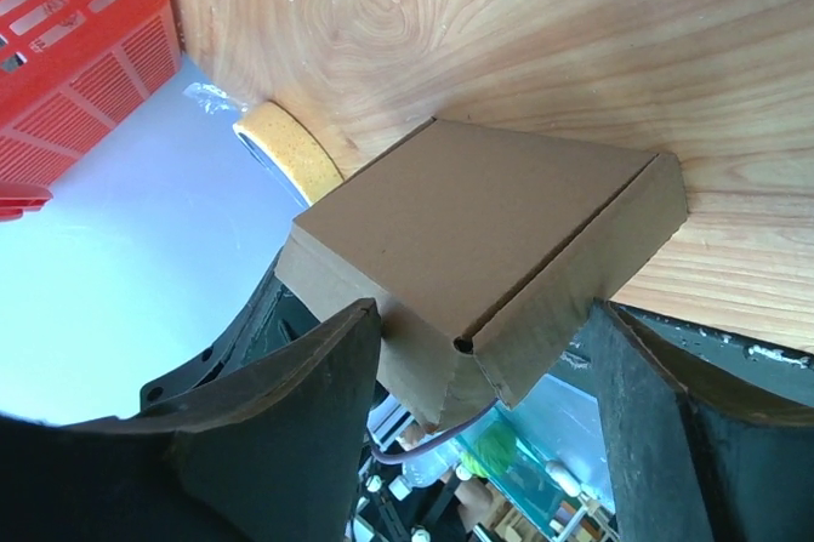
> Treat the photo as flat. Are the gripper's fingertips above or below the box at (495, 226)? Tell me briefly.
In the photo, the gripper's fingertips are below the box at (495, 226).
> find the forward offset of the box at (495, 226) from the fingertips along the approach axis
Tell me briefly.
0.02 m forward.
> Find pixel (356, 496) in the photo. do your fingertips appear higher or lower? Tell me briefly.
In the photo, the fingertips appear higher than pixel (356, 496).
